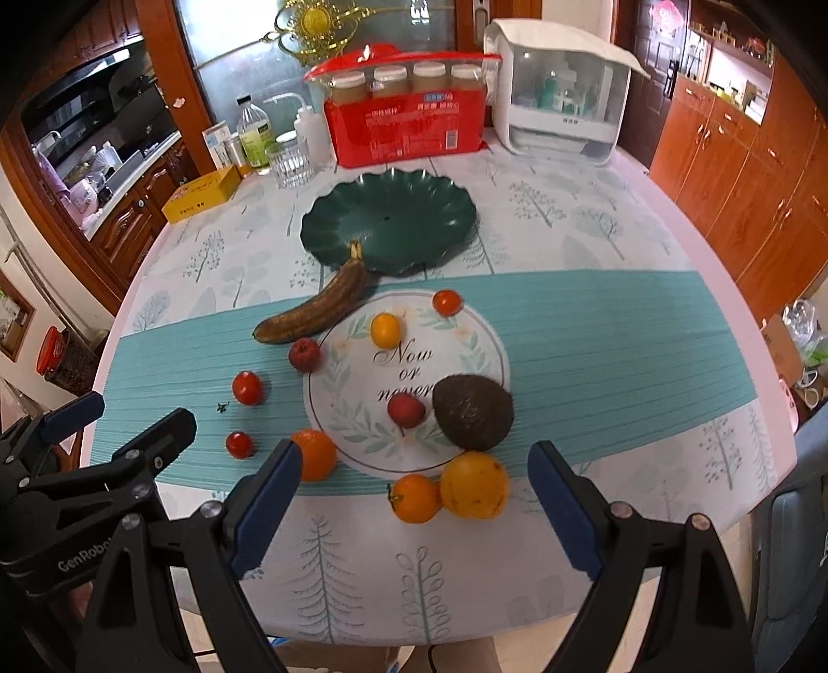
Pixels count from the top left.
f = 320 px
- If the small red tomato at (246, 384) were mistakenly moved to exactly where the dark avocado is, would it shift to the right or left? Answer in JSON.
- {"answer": "right"}
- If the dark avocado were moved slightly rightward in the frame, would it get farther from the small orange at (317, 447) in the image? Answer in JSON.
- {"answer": "yes"}
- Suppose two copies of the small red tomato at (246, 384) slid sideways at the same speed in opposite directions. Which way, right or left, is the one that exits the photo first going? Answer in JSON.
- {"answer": "left"}
